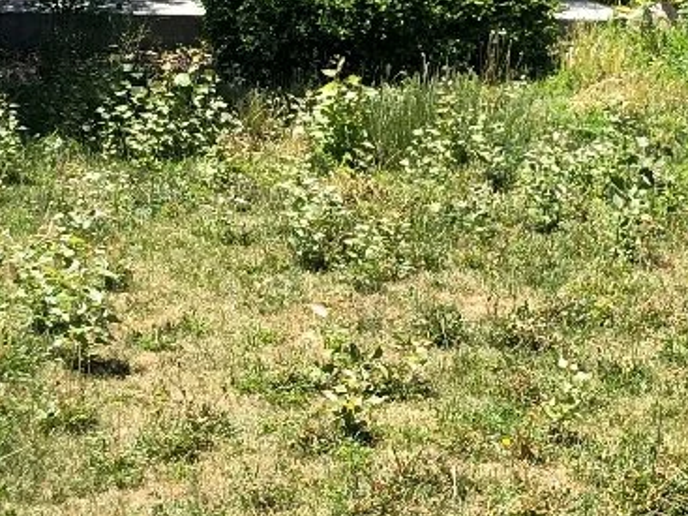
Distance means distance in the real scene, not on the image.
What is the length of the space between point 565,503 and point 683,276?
97.2 inches

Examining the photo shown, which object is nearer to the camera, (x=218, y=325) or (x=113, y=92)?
(x=218, y=325)

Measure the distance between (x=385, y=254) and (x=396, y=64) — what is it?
11.6ft

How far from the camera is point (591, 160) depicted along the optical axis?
9.34 metres

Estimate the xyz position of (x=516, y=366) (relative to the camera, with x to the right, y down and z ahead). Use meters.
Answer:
(0.62, 0.39, 7.05)

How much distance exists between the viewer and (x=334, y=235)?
867 centimetres

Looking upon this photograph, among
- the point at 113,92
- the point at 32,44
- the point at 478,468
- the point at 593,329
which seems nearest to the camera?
the point at 478,468

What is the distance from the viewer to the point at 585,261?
8.35m

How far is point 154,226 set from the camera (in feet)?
29.5

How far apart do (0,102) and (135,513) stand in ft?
16.9

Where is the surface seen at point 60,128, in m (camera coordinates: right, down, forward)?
(-1.49, -0.68, 10.61)

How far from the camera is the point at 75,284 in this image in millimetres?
7491

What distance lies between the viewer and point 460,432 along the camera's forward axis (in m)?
6.42

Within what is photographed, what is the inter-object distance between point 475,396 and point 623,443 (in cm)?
70

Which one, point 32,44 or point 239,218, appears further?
point 32,44

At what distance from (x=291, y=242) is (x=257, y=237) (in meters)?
0.26

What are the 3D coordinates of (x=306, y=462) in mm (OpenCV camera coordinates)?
(-117, 638, 6199)

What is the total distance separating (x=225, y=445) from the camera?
6355mm

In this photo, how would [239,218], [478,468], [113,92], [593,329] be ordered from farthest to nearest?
1. [113,92]
2. [239,218]
3. [593,329]
4. [478,468]

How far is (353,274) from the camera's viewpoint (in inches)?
322

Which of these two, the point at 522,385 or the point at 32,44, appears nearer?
the point at 522,385

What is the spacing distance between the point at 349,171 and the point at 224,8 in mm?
2539

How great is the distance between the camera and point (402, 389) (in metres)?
6.84
